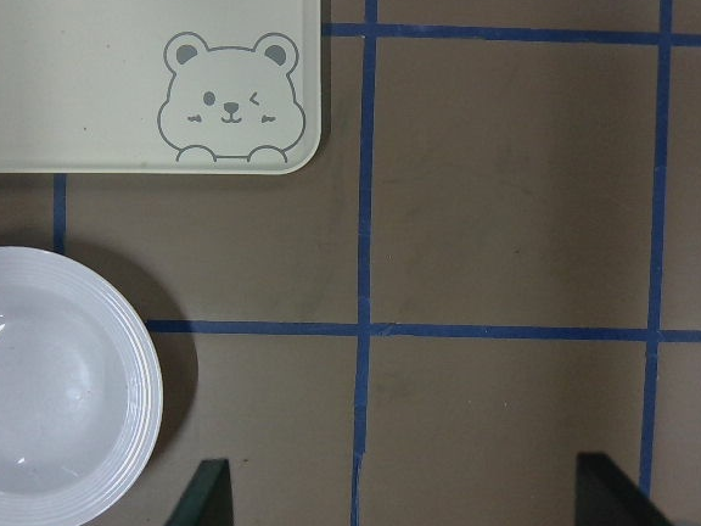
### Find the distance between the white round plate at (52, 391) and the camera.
about 0.449 metres

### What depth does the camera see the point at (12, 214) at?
about 0.449 metres

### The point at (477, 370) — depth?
about 0.454 metres

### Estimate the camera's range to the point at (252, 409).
about 0.456 metres

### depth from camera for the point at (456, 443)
about 0.457 metres

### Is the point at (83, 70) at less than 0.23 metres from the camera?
no

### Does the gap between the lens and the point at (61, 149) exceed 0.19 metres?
yes

